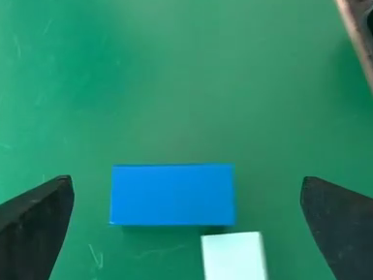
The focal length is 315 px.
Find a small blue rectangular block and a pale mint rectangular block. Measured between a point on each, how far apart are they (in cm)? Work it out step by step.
Small blue rectangular block: at (172, 195), depth ≈ 14.4 cm
Pale mint rectangular block: at (236, 268), depth ≈ 14.9 cm
Difference across the image ≈ 4.7 cm
Depth difference = 14.9 − 14.4 = 0.5 cm
Total distance = √(difference across the image² + depth difference²) = √(4.7² + 0.5²) = 4.7 cm
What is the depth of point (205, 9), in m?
0.207
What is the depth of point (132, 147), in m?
0.184
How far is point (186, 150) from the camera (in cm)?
18.2
